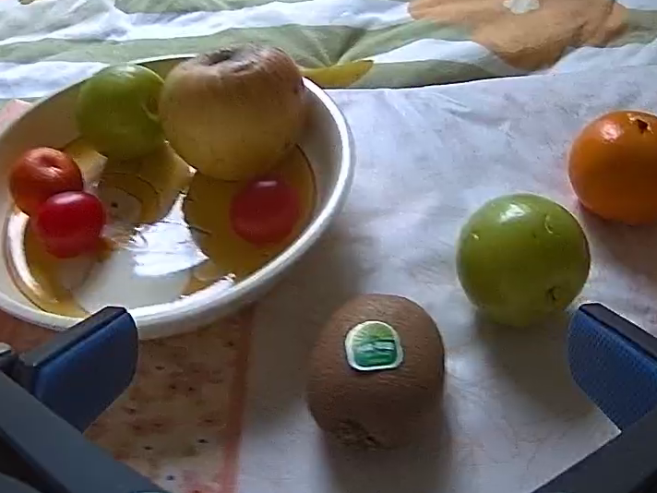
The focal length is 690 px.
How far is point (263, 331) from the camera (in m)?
0.278
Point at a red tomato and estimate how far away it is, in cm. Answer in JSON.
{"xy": [70, 222], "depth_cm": 29.5}
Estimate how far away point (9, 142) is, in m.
0.340
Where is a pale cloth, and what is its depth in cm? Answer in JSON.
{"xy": [439, 175], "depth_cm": 35.0}
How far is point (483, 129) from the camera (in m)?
0.378
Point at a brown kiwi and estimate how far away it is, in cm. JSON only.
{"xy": [367, 409], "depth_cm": 21.8}
